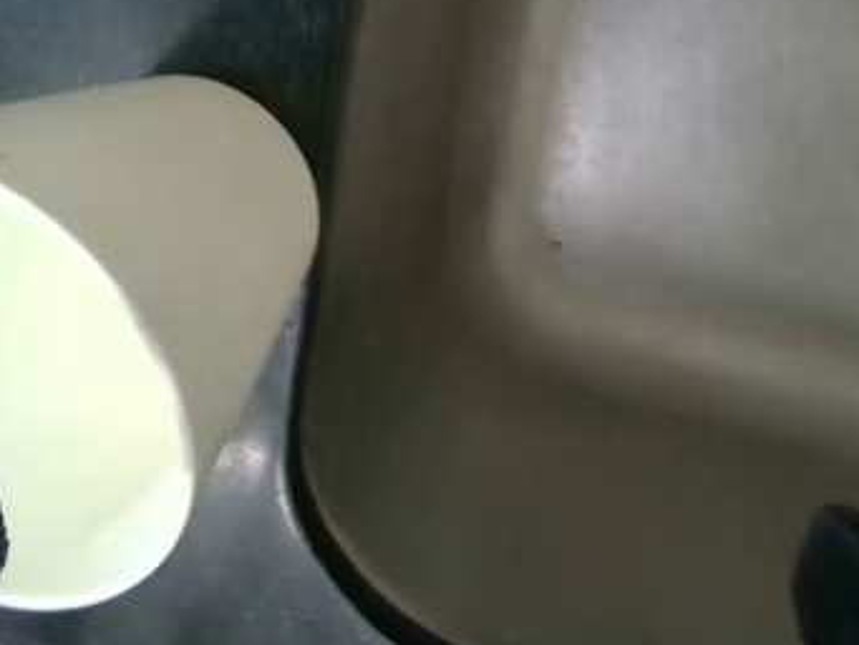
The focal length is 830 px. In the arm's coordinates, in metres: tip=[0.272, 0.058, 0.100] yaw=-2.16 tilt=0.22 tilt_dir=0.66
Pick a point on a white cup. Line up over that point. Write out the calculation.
White cup: at (84, 217)
Spot straight below the gripper: (543, 64)
Offset right in the image ≈ -0.042 m
Offset up in the image ≈ 0.032 m (measured in the arm's xy plane; from this camera angle, the point appears below the landing spot)
Image right, in the arm's axes = (cos(yaw), sin(yaw)) = (cos(-2.16), sin(-2.16)) = (-0.556, -0.831)
Image up, in the arm's axes = (-sin(yaw), cos(yaw)) = (0.831, -0.556)
Move = offset right * image right + offset up * image up = -0.042 * (-0.556, -0.831) + 0.032 * (0.831, -0.556) = (0.050, 0.017) m
Goal = tip + move = (0.272, 0.058) + (0.050, 0.017) = (0.322, 0.075) m
Distance to move = sqrt(0.050^2 + 0.017^2) = 0.053 m
Lined up before the move (within 0.02 m)? 0.053 >= 0.02, so no
